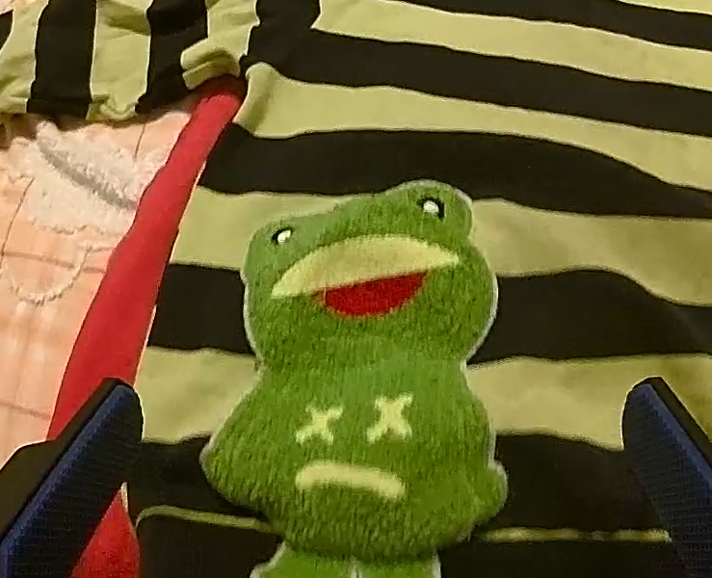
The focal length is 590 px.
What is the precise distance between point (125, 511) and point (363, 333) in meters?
0.13

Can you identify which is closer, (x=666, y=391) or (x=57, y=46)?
(x=666, y=391)

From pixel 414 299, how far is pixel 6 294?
0.22m

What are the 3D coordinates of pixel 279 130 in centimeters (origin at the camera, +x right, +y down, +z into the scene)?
(-4.1, -8.5, 30.9)

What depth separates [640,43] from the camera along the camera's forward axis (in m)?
0.34

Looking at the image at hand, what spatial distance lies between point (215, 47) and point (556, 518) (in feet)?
1.00

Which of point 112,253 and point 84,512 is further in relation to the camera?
point 112,253

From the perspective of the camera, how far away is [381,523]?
0.637 feet

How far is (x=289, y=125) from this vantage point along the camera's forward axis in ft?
1.02

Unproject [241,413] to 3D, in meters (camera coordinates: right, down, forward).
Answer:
(-0.044, 0.049, 0.225)

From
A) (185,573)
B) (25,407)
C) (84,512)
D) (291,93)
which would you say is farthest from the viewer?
(291,93)

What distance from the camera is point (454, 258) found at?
0.841ft

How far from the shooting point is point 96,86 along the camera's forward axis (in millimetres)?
351

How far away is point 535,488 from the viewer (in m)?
0.21

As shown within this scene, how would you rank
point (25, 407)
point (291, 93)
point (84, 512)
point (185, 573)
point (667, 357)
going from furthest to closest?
1. point (291, 93)
2. point (25, 407)
3. point (667, 357)
4. point (185, 573)
5. point (84, 512)

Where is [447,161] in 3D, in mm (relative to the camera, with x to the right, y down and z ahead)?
(46, -64, 293)

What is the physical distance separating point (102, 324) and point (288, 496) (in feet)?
0.41

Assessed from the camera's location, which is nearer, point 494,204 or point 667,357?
point 667,357

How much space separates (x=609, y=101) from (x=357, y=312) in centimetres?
20.1

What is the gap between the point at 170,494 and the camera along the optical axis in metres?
0.22

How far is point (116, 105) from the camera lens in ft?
1.15

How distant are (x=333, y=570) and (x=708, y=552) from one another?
15.3cm

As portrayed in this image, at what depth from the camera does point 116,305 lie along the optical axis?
0.872 ft
